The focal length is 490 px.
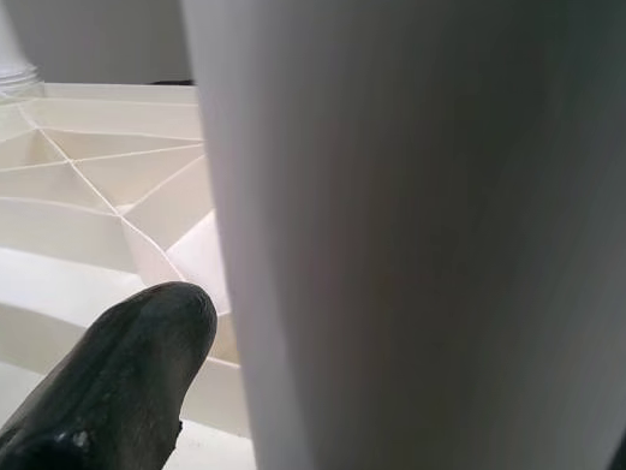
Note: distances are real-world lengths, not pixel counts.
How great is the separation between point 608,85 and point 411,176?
0.019 m

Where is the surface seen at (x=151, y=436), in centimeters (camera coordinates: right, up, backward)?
(-2.4, -3.0, -7.1)

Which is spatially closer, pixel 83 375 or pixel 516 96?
pixel 516 96

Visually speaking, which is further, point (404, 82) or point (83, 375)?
point (83, 375)

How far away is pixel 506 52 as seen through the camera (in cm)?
3.9

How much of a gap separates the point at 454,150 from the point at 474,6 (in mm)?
11

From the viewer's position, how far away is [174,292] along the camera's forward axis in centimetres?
8.8

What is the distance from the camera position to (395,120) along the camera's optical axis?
43 mm

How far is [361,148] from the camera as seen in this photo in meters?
0.045

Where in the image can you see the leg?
[435, 231]

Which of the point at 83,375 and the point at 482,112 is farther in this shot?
the point at 83,375

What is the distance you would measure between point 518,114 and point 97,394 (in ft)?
0.186

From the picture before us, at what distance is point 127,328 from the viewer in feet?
0.225

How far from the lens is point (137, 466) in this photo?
6.6cm

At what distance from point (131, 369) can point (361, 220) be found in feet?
0.128

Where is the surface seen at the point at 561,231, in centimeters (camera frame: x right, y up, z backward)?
(2.6, 0.0, -5.1)

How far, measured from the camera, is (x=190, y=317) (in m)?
0.083

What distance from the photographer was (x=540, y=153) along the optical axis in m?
0.044
